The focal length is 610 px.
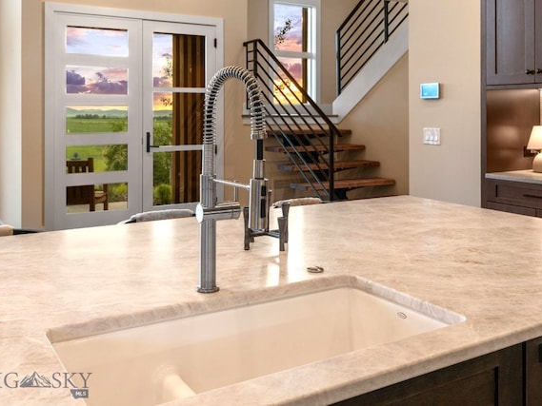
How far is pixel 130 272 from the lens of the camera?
1.54m

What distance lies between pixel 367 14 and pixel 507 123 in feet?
15.2

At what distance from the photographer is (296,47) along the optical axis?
8737 millimetres

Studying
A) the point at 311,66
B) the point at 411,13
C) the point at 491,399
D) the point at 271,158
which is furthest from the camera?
the point at 311,66

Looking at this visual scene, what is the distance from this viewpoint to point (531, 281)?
55.4 inches

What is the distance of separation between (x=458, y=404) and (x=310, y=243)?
0.86 m

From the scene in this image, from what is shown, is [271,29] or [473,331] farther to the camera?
[271,29]

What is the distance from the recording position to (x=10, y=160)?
20.4 feet

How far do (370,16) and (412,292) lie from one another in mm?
7533

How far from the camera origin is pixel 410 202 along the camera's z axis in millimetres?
2678

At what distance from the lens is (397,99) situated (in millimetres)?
6650

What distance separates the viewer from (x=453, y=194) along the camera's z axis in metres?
4.61

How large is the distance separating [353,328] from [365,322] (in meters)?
0.04

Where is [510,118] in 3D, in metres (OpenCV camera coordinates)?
(1.65, -0.59, 4.22)

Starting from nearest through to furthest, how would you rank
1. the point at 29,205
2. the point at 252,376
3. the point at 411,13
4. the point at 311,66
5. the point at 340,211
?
the point at 252,376 < the point at 340,211 < the point at 411,13 < the point at 29,205 < the point at 311,66

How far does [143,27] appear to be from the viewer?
632 cm

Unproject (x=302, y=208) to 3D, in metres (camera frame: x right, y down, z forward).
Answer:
(0.13, 0.02, 2.55)

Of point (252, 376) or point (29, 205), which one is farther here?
point (29, 205)

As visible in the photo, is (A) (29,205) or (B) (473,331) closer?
(B) (473,331)

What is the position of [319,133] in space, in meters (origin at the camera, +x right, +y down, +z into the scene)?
(0.58, -0.83, 7.32)

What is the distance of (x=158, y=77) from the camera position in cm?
649

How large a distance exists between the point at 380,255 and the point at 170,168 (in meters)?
5.17

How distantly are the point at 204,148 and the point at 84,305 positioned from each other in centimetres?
42
